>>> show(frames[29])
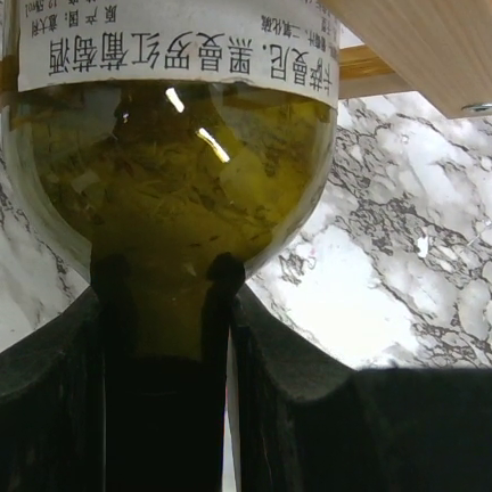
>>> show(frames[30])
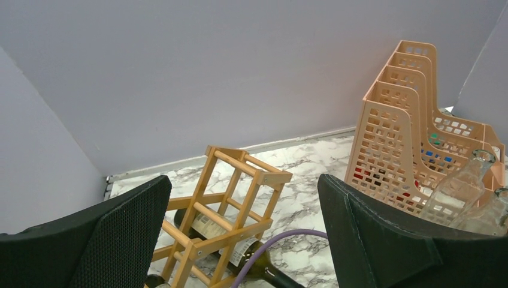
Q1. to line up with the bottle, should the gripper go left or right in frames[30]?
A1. Right

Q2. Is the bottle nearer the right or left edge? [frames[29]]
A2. Left

